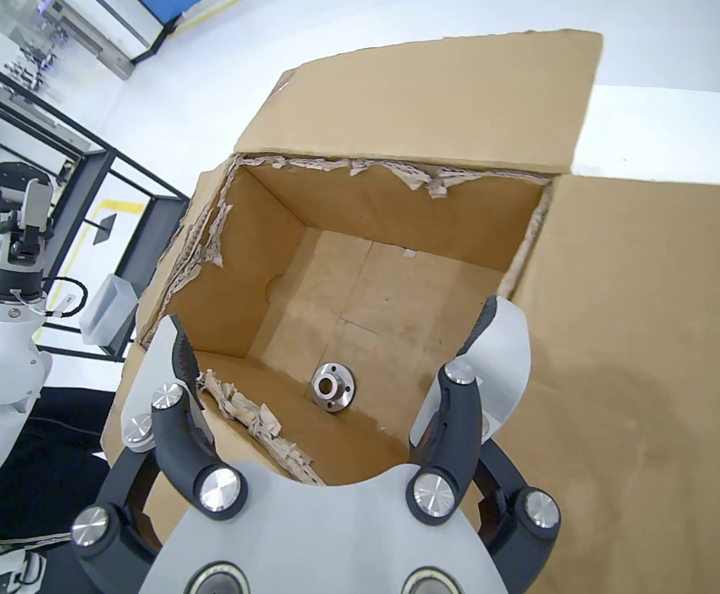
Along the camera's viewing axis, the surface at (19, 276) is 29.3cm out.
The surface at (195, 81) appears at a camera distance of 234.8cm.
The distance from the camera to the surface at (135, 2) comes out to 270.8cm.
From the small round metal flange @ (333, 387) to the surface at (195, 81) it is 317.6cm.
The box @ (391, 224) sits 31.2cm from the camera.
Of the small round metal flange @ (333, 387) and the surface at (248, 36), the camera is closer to the small round metal flange @ (333, 387).
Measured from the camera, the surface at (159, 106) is 249.3cm away.
